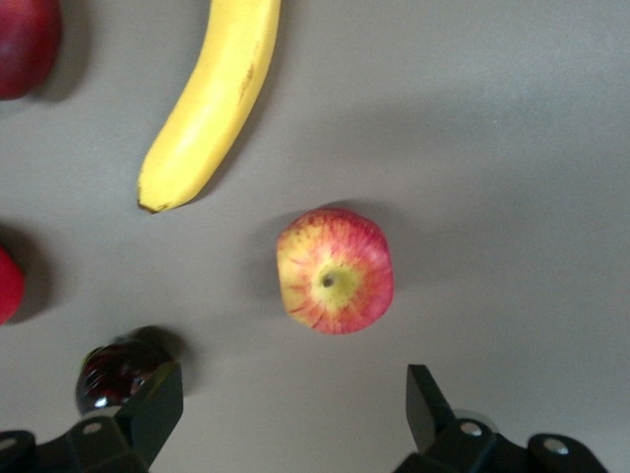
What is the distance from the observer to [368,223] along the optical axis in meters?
0.213

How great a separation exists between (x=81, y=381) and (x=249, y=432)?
129mm

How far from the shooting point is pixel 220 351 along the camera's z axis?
0.281m

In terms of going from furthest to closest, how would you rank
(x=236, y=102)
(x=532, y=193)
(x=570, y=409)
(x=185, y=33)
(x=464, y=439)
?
(x=570, y=409)
(x=532, y=193)
(x=185, y=33)
(x=236, y=102)
(x=464, y=439)

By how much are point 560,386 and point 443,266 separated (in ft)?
0.452

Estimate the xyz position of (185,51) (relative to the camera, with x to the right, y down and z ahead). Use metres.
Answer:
(-0.082, -0.116, 0.233)

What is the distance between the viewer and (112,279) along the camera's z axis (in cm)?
26.8

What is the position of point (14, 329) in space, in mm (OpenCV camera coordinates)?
(-222, 65, 276)

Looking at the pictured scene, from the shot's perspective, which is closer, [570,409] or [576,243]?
[576,243]

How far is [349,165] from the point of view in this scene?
0.819 feet

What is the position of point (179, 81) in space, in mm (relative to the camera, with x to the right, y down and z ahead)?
(-87, -100, 237)

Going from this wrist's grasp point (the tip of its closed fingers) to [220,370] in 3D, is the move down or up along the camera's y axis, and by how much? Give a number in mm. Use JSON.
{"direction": "down", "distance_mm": 35}

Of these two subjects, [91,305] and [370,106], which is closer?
[370,106]

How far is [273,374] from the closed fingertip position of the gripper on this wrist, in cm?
13.0

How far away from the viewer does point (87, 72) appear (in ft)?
0.772

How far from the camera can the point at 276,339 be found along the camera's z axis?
0.279 m

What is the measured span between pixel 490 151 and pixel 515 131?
19mm

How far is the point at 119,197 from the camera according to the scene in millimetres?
254

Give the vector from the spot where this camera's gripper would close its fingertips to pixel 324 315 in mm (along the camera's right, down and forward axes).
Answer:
(14, -22, 43)

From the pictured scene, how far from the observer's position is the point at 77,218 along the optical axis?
10.13 inches

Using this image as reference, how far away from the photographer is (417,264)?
0.266m

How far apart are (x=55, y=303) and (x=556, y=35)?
0.377 m

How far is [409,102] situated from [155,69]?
0.160m

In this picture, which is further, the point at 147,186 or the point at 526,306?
the point at 526,306

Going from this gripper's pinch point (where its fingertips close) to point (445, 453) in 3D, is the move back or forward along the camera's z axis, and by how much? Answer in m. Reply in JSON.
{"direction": "back", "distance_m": 0.071}

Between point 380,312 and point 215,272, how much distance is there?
12.2 centimetres

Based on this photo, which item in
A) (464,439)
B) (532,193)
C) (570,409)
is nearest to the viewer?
(464,439)
